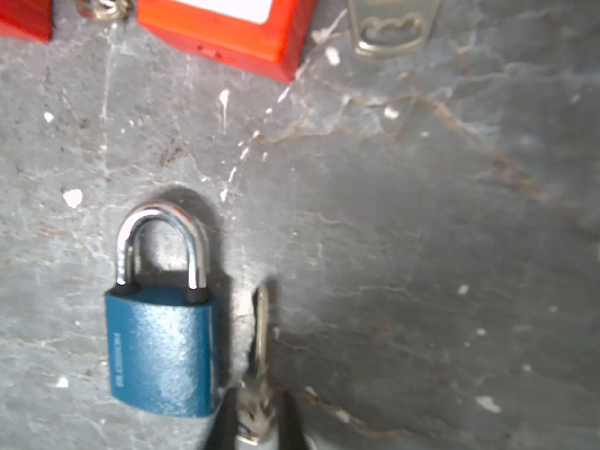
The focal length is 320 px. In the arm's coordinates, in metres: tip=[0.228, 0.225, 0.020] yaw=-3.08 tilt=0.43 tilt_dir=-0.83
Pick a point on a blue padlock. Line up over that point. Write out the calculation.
Blue padlock: at (161, 351)
Spot straight below the gripper: (263, 379)
Gap right in the image ≈ -0.028 m
Gap up in the image ≈ 0.013 m
Image right, in the arm's axes = (cos(yaw), sin(yaw)) = (cos(-3.08), sin(-3.08)) = (-0.998, -0.062)
Image up, in the arm's axes = (-sin(yaw), cos(yaw)) = (0.062, -0.998)
Move = gap right · image right + gap up · image up = -0.028 · (-0.998, -0.062) + 0.013 · (0.062, -0.998) = (0.029, -0.011) m
Goal = tip + move = (0.228, 0.225) + (0.029, -0.011) = (0.257, 0.214) m
Length of the move = √(0.029² + (-0.011)²) = 0.031 m
Lined up already (within 0.02 m)? 0.031 ≥ 0.02, so no
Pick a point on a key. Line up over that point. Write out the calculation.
Key: at (261, 322)
Spot straight below the gripper: (263, 379)
Gap right in the image ≈ 0.000 m
Gap up in the image ≈ 0.021 m
Image right, in the arm's axes = (cos(yaw), sin(yaw)) = (cos(-3.08), sin(-3.08)) = (-0.998, -0.062)
Image up, in the arm's axes = (-sin(yaw), cos(yaw)) = (0.062, -0.998)
Move = gap right · image right + gap up · image up = 0.000 · (-0.998, -0.062) + 0.021 · (0.062, -0.998) = (0.001, -0.021) m
Goal = tip + move = (0.228, 0.225) + (0.001, -0.021) = (0.229, 0.204) m
Length of the move = √(0.001² + (-0.021)²) = 0.021 m
Lined up already (within 0.02 m)? 0.021 ≥ 0.02, so no
